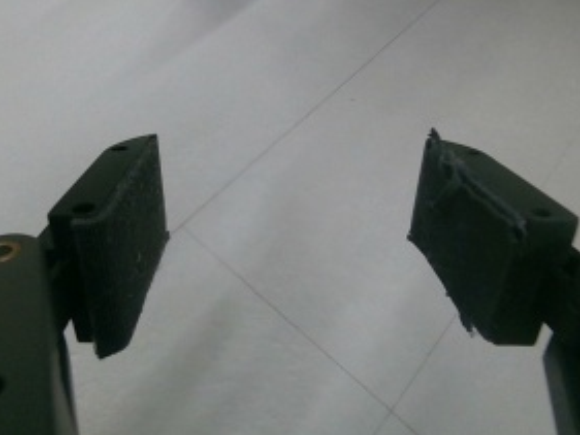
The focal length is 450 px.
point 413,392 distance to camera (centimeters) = 14.3
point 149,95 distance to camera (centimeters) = 18.9
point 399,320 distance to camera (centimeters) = 15.4
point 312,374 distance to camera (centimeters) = 14.2
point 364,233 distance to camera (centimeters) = 16.8
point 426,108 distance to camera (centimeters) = 20.1
